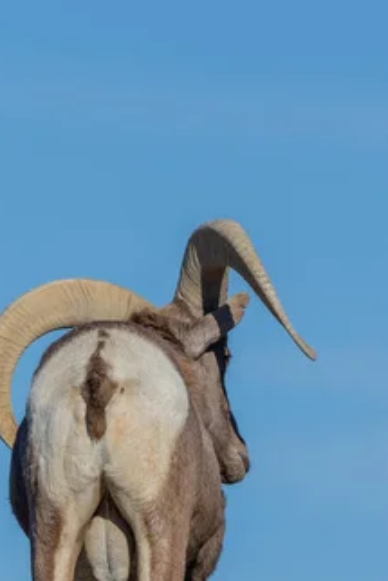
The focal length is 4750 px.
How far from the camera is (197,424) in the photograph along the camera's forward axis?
1379 inches

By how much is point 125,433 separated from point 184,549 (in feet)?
4.98

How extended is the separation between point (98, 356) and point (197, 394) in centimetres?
410

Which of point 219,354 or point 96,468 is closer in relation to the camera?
point 96,468

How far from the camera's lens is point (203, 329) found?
38282 millimetres

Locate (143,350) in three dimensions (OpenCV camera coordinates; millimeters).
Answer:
(-360, 431, 33848)

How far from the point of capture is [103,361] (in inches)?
1306

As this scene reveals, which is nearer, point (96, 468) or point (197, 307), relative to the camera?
point (96, 468)

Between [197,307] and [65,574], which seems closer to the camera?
[65,574]

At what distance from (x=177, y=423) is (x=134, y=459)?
0.73 metres

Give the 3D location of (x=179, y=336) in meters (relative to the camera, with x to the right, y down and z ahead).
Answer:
(-0.12, 0.37, 37.85)

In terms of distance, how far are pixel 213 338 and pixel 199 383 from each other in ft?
2.75

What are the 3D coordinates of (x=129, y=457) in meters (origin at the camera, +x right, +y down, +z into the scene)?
(-0.45, 1.16, 33.09)

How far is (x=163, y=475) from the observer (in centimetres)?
3346

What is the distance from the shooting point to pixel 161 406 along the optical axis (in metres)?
33.5

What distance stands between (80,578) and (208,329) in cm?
451

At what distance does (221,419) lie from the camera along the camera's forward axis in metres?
38.9

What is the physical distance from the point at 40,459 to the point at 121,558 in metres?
1.09

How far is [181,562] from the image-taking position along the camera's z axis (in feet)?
112

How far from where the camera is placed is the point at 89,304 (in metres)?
38.2

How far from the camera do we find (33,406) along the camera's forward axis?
33.6 m
